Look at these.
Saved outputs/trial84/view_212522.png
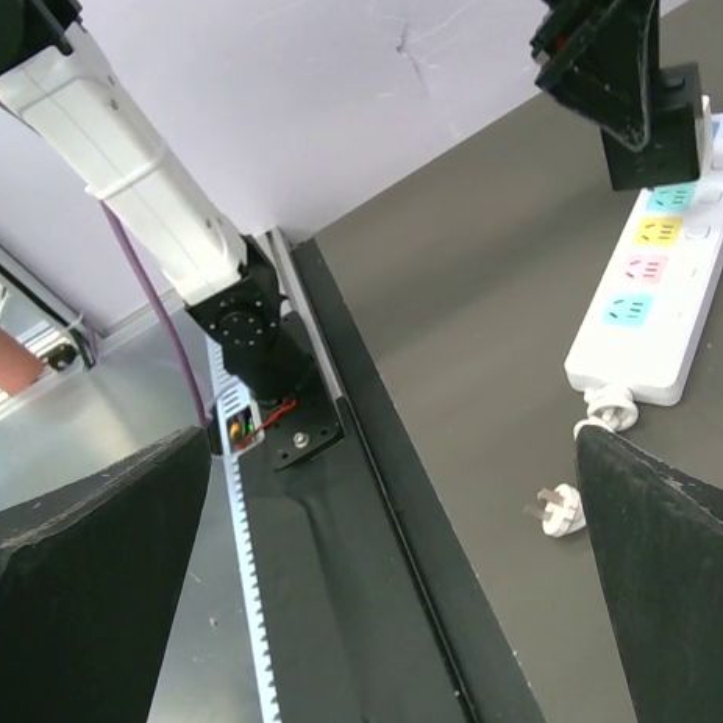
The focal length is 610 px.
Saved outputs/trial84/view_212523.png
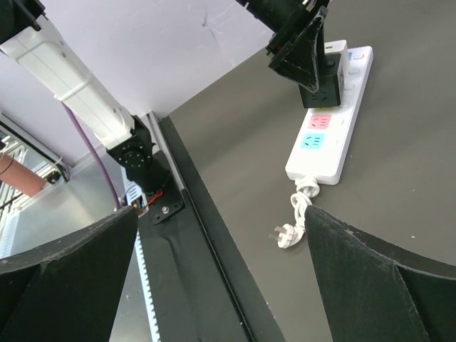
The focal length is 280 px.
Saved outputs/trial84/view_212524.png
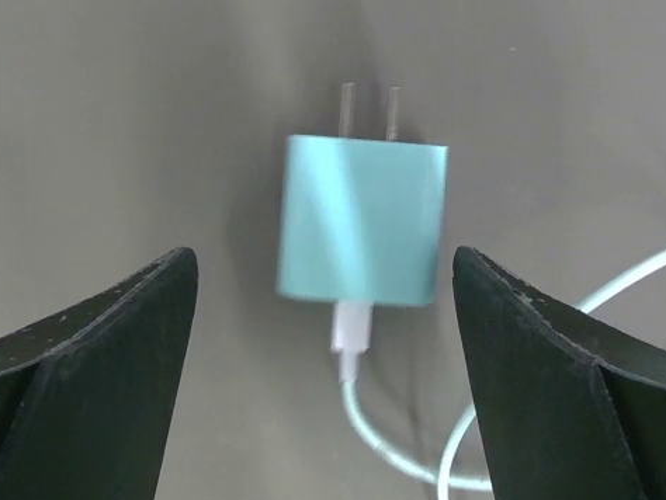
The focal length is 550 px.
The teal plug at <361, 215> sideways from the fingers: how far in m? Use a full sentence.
Compared with the fingertips, the teal plug at <361, 215> sits off to the side by 0.009 m right.
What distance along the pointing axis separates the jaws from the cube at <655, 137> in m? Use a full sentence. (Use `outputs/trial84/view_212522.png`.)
Along the tool axis, the cube at <655, 137> sits beyond the tool tip by 0.286 m.
